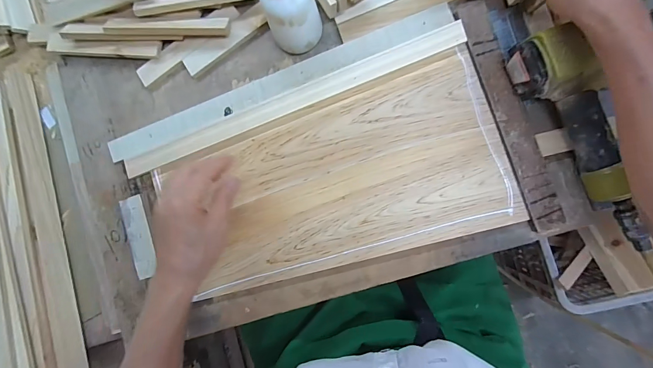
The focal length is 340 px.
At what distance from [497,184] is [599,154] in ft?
0.33

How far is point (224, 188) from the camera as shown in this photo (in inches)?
14.20

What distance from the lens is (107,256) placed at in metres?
0.46

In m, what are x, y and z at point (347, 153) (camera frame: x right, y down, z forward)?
(0.026, -0.037, 0.423)

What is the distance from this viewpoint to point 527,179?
396mm

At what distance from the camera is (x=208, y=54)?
447 millimetres

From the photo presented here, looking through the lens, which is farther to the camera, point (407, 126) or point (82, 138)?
point (82, 138)

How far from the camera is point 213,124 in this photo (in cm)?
43.3

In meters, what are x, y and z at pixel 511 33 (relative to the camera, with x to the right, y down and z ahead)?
(0.228, -0.185, 0.422)

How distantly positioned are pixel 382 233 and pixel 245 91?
248 millimetres

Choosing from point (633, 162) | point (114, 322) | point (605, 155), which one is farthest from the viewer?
point (114, 322)

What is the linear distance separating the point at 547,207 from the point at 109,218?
549mm

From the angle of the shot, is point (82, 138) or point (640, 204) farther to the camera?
point (82, 138)

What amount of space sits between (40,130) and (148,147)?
20.1cm

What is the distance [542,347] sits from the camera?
105.0cm

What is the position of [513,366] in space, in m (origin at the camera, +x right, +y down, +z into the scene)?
(0.242, 0.236, 0.442)

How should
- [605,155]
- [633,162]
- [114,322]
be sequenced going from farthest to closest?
1. [114,322]
2. [605,155]
3. [633,162]

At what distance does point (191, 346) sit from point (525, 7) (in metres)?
0.83

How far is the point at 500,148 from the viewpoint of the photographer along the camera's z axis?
0.40 metres

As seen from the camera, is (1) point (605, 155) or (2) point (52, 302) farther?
(2) point (52, 302)

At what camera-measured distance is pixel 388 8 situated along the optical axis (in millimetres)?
429

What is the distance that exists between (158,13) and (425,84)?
1.148 ft

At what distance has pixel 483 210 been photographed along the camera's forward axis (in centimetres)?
40.3
